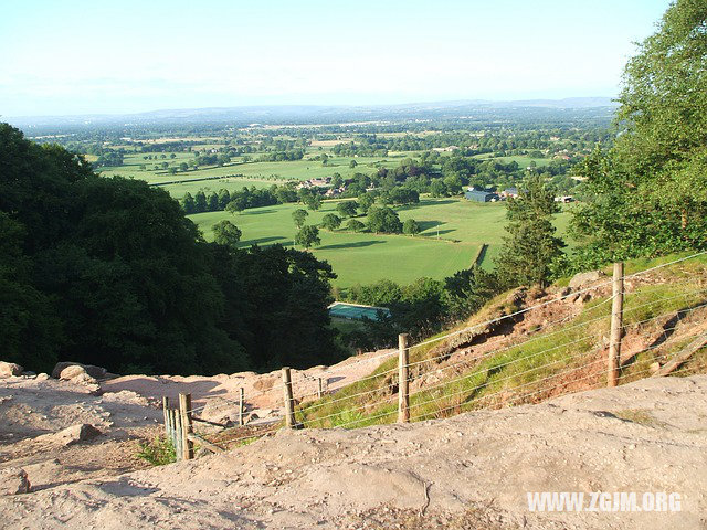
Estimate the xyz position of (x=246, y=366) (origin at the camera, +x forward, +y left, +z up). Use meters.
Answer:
(30.36, 5.18, -4.91)

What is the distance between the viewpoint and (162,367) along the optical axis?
25.9m

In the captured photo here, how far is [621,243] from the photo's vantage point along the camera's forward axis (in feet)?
64.1

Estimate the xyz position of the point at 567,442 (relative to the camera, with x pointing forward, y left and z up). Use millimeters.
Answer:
(7656, -2617, -2171)

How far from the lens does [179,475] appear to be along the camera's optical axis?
881 cm

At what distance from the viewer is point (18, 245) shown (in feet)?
81.7

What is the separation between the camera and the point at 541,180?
1457 inches

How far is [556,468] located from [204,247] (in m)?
28.8

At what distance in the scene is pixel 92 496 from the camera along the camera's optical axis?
25.8 ft

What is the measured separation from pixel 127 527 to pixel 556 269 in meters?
17.8

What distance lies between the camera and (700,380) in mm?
9406

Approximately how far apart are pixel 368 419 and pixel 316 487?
12.4ft

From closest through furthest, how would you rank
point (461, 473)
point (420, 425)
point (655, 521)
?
point (655, 521) → point (461, 473) → point (420, 425)

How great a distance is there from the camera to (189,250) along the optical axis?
30.2 m

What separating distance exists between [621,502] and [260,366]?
30280 millimetres

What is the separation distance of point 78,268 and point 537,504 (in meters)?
22.4

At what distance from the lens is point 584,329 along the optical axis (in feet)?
38.8

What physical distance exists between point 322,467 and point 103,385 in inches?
567

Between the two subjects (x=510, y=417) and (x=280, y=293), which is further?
(x=280, y=293)

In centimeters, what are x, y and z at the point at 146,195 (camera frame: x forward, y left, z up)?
(2936, 973, 324)

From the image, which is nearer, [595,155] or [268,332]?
[595,155]

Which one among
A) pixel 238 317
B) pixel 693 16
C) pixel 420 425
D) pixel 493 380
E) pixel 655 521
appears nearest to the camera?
pixel 655 521

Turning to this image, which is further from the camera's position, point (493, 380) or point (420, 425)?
point (493, 380)
